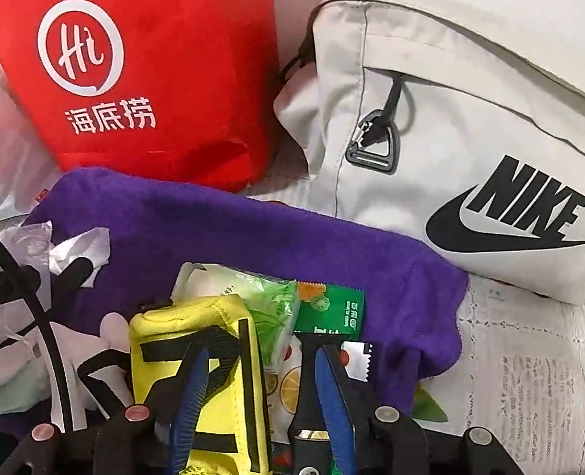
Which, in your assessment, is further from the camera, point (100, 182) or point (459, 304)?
point (100, 182)

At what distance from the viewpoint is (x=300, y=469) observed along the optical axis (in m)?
0.136

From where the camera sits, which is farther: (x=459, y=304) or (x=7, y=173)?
(x=7, y=173)

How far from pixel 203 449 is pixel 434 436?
0.368 ft

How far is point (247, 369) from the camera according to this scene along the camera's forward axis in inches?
5.51

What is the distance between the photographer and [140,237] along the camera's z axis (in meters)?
0.243

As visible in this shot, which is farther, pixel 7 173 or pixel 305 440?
pixel 7 173

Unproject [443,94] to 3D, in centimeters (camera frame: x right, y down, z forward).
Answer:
(8.9, -8.5, 16.0)

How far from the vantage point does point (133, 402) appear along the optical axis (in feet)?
0.475

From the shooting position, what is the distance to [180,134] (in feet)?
0.730

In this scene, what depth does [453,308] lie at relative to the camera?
191 mm

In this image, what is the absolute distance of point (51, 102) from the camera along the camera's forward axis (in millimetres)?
203

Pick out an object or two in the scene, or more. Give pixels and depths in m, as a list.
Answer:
- grey Nike bag (491, 141): 0.158 m
- green wet-wipe pack (271, 308): 0.174 m

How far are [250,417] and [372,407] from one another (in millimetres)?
76

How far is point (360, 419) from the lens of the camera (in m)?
0.074

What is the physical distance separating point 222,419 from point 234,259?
0.120 metres

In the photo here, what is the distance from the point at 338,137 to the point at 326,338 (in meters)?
0.128

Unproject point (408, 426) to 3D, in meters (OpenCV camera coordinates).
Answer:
(0.032, 0.048, 0.070)
